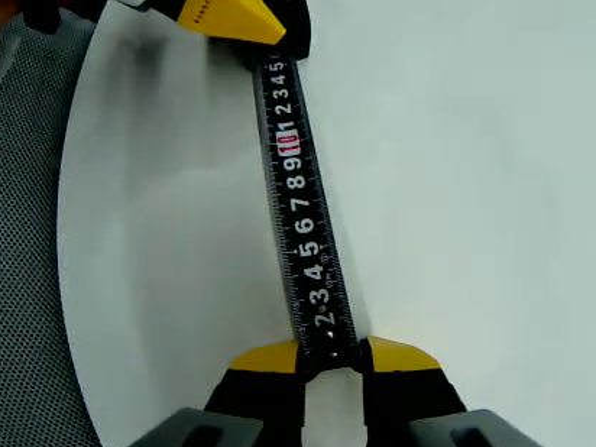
Q: would the black tape measure @ x=311, y=272 be more than 5cm across
True or false?
A: False.
Q: Give me the depth of the black tape measure @ x=311, y=272. Round it.
A: 12cm.
